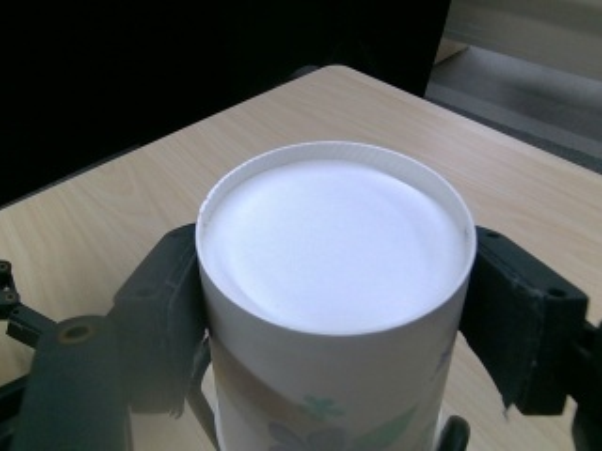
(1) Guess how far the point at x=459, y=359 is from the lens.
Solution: Approximately 10.5 inches
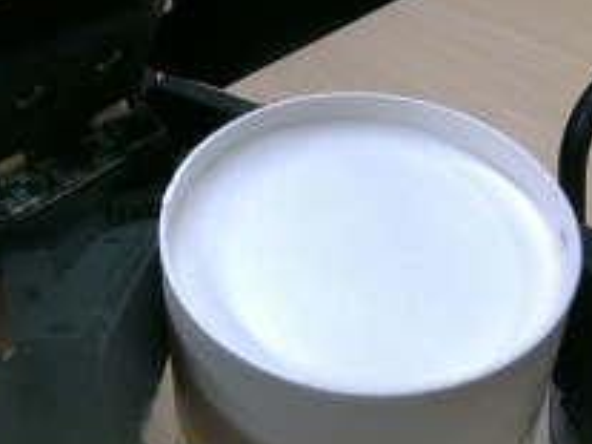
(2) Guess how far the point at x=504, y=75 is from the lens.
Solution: Approximately 15.4 inches
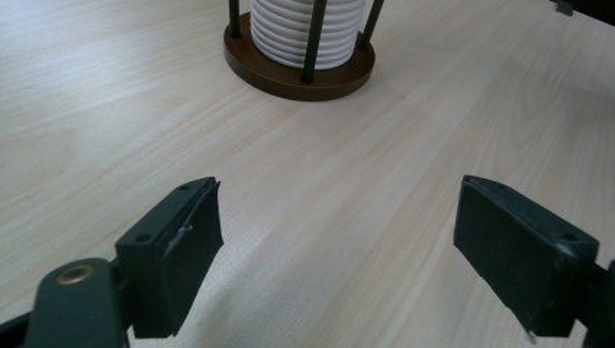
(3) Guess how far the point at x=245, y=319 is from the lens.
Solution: Approximately 4.5 inches
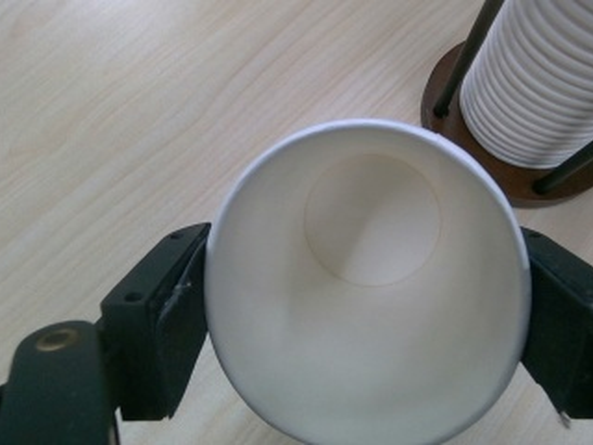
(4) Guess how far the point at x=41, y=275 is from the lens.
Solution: Approximately 8.0 inches
